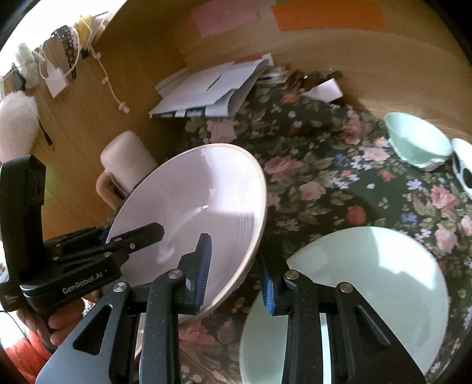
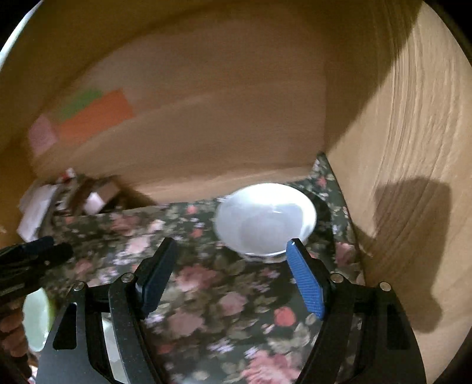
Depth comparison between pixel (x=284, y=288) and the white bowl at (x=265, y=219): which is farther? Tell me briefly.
The white bowl at (x=265, y=219) sits farther back.
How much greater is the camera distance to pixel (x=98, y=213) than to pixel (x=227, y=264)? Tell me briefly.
Around 2.0 in, I think.
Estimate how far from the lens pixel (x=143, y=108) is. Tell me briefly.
Roughly 9.7 in.
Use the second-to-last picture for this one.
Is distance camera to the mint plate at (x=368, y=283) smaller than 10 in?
Yes.
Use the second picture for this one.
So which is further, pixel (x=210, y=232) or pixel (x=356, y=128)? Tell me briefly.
Pixel (x=210, y=232) is farther.
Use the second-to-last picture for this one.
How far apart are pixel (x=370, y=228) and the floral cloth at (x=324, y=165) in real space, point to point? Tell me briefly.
About 5.4 in.
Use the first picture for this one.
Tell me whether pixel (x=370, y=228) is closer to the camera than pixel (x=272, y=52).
Yes.
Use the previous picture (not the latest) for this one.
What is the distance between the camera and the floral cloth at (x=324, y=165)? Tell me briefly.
About 9.6 in from the camera.
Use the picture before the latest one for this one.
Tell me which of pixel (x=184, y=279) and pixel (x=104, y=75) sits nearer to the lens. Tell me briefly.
Pixel (x=184, y=279).
